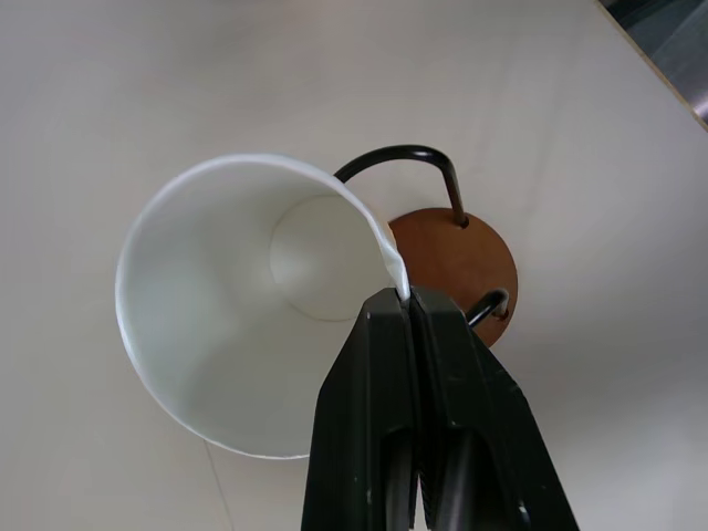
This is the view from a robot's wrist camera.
Tell me which of the point at (x=554, y=237) and the point at (x=220, y=340) sits nearer to the lens.
The point at (x=220, y=340).
How far is the point at (x=499, y=394) from where the picture was taken?
About 2.5 inches.
Camera distance of the point at (x=559, y=126)?
About 11.0 inches.
Of the two, the point at (x=218, y=477) and the point at (x=205, y=319), which is closest to the camera?
The point at (x=205, y=319).
Need depth of the point at (x=179, y=372) from the camera.
About 4.2 inches.
What distance separates the point at (x=218, y=477) from the point at (x=179, y=372)?
About 10.0 inches.
